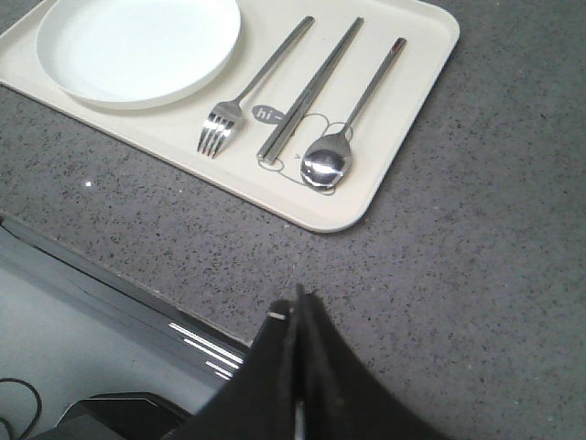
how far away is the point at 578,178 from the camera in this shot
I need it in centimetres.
34.8 cm.
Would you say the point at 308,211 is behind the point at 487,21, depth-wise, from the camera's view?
No.
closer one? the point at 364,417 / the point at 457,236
The point at 364,417.
